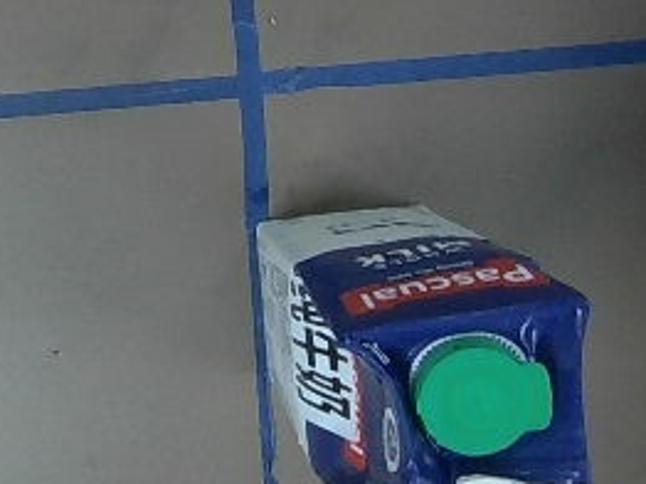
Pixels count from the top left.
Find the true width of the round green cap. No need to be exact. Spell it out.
Four centimetres
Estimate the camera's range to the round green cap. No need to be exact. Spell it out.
Thirty-one centimetres
